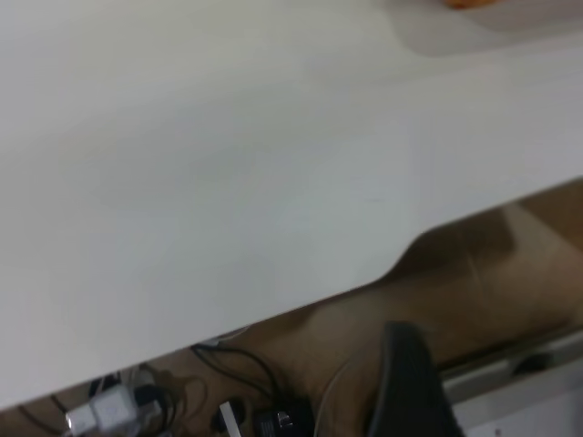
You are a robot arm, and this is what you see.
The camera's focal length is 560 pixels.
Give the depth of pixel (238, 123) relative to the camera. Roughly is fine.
47 cm
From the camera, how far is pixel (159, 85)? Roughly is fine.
47 cm
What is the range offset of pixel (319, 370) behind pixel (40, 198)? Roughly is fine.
84 cm
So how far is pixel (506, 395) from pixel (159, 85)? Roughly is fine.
95 cm
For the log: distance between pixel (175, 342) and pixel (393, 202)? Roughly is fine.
21 cm
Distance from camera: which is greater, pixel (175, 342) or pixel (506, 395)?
pixel (506, 395)
